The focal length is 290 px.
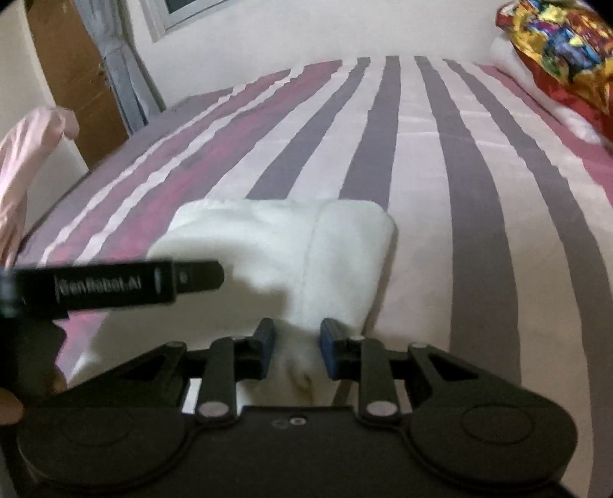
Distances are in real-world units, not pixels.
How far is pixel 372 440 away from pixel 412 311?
124 millimetres

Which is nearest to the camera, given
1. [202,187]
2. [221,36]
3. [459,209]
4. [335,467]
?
[335,467]

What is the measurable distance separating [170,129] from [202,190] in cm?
55.1

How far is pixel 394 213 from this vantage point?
0.222 meters

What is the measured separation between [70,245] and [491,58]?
1.309 metres

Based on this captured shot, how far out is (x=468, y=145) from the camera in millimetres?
280

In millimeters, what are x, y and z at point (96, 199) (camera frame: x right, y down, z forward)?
(-439, -129, 485)

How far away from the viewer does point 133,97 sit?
1.006 m

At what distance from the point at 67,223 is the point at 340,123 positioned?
58.3cm

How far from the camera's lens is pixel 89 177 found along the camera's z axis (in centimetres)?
64.3

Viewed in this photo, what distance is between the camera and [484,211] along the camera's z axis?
20.2cm

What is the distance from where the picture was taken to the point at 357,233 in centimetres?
17.2

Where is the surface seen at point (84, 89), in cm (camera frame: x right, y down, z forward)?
(-132.6, -104.1, 111.3)

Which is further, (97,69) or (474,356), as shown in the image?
(97,69)

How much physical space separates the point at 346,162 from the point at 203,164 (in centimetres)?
23.6

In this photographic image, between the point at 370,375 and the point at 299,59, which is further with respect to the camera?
the point at 299,59

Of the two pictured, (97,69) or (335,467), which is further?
(97,69)

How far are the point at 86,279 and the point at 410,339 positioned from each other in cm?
16.8

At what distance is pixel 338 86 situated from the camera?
0.592 meters

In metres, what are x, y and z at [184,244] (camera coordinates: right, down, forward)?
(-0.079, -0.010, 0.180)

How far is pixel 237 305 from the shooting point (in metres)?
0.148

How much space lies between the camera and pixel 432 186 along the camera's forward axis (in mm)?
238

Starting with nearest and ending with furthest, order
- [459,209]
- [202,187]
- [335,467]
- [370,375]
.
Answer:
[335,467] < [370,375] < [459,209] < [202,187]
